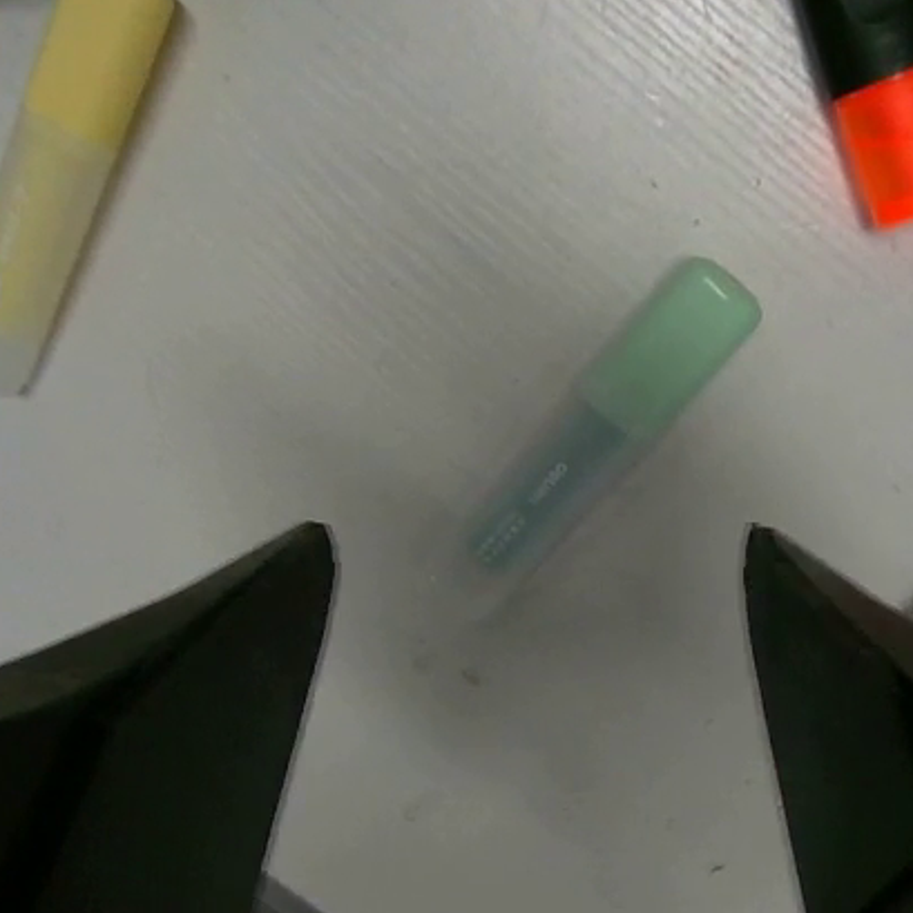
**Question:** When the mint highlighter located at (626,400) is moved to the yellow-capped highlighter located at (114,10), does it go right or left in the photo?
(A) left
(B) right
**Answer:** (A)

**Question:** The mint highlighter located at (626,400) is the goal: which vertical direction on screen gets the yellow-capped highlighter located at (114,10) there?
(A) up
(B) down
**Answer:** (B)

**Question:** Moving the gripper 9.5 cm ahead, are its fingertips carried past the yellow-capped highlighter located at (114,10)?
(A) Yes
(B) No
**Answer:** (B)

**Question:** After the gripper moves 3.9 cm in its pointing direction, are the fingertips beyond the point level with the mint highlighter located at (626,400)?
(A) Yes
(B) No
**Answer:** (B)

